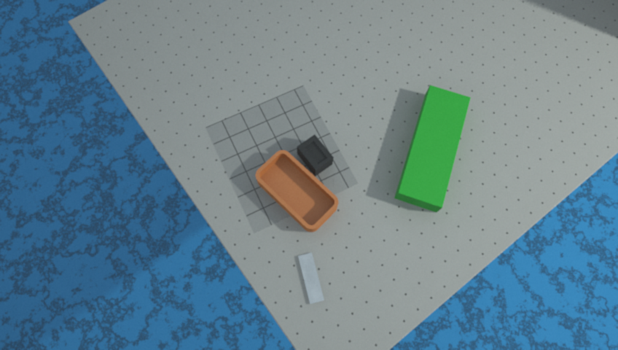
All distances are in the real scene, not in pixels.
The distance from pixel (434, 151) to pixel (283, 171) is 31.4 cm.
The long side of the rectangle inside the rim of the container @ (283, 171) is 15.3 cm.
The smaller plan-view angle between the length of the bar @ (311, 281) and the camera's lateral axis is 75°.
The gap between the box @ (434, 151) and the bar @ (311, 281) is 20.4 cm.
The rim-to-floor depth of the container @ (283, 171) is 2.5 cm.
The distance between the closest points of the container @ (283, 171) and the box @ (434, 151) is 11.9 cm.
